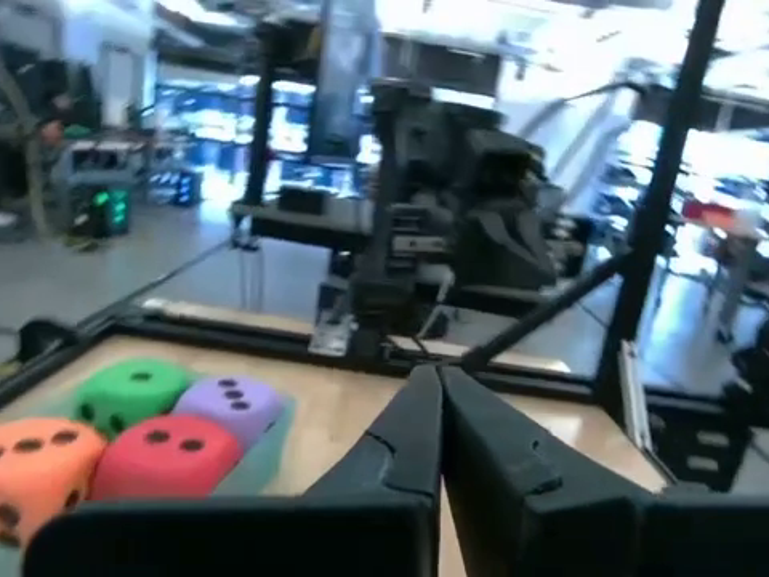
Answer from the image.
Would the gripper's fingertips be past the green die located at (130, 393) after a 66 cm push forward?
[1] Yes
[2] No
1
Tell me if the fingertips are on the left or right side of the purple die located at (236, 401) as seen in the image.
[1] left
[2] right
2
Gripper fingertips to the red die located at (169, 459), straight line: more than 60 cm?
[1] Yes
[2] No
2
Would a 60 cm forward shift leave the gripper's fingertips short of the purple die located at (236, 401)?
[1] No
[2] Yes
1
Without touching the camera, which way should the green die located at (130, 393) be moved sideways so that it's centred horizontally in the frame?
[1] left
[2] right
2
